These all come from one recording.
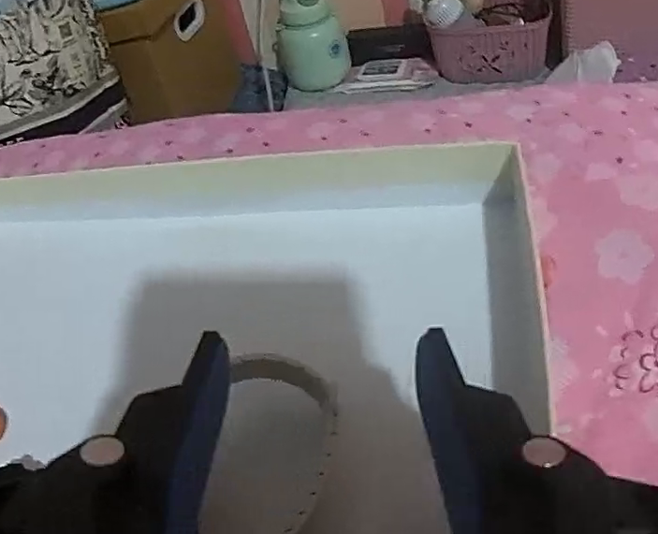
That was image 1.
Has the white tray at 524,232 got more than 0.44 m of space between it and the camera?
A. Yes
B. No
B
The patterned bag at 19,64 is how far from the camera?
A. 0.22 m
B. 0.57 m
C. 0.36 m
B
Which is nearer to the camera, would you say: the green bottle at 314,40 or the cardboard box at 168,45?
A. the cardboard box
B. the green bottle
A
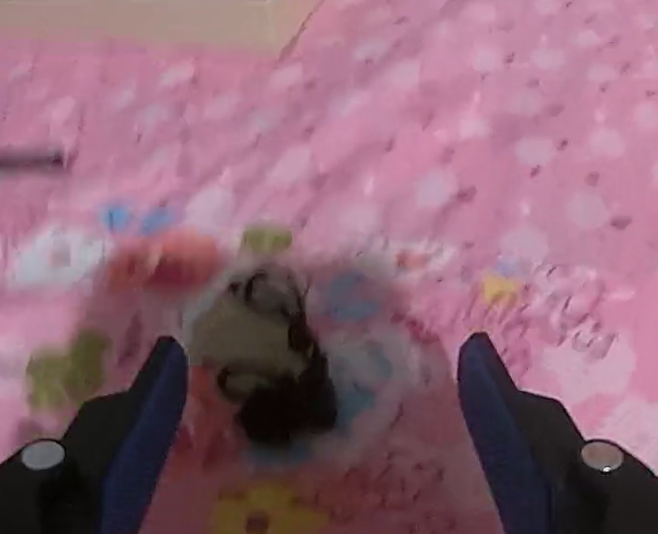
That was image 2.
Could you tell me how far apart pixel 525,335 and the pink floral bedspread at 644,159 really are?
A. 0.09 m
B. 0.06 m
A
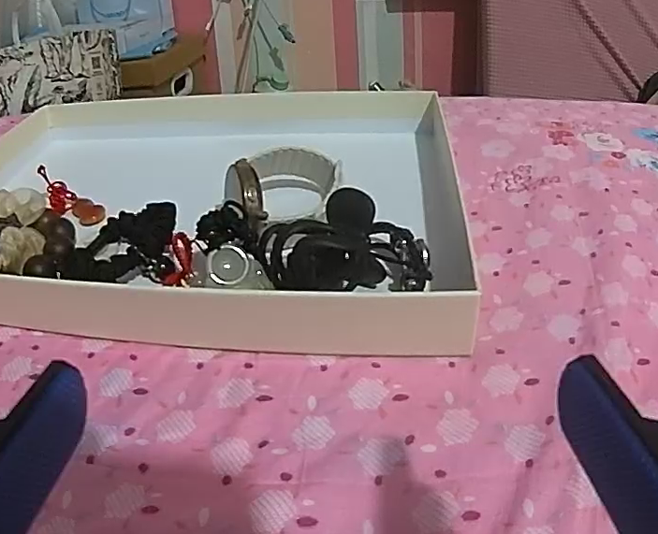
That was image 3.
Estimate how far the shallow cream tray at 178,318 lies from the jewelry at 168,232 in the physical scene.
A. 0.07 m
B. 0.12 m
A
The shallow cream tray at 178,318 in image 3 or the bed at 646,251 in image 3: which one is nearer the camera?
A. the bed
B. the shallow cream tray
B
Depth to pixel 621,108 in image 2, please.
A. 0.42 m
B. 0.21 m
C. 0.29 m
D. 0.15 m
B
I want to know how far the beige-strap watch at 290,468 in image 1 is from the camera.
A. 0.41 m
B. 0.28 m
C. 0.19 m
C
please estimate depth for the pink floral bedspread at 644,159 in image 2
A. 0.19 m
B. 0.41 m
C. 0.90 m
A
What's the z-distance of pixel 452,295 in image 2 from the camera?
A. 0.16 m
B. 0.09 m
A
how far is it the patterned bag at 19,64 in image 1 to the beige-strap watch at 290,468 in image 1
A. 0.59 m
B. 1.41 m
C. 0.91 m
A
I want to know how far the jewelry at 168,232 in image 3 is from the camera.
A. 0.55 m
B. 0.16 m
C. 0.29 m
C
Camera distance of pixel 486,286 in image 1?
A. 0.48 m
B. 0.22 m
B
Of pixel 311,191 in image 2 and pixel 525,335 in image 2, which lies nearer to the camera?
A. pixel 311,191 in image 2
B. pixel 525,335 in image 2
B
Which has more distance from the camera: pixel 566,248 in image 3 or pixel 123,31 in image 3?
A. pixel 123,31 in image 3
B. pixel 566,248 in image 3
A
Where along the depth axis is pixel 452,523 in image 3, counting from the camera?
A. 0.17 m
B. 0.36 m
A
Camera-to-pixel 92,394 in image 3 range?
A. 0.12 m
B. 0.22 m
B
